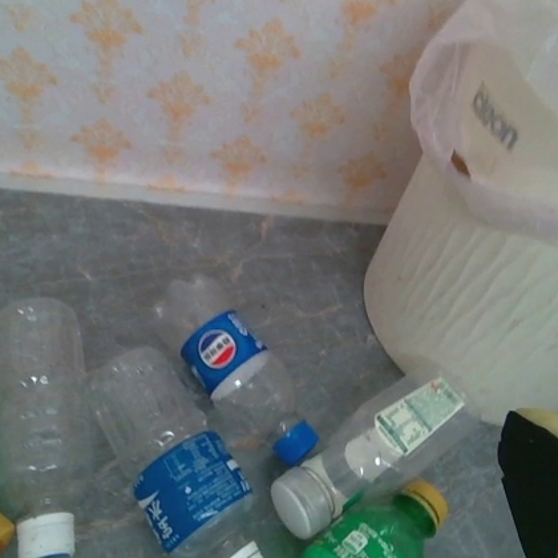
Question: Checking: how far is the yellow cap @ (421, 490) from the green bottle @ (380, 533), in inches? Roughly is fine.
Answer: 2 in

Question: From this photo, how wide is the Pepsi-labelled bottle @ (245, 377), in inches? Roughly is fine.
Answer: 2 in

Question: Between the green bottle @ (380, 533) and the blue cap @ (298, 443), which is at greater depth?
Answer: the blue cap

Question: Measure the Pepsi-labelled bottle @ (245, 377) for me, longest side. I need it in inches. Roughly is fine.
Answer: 6 in

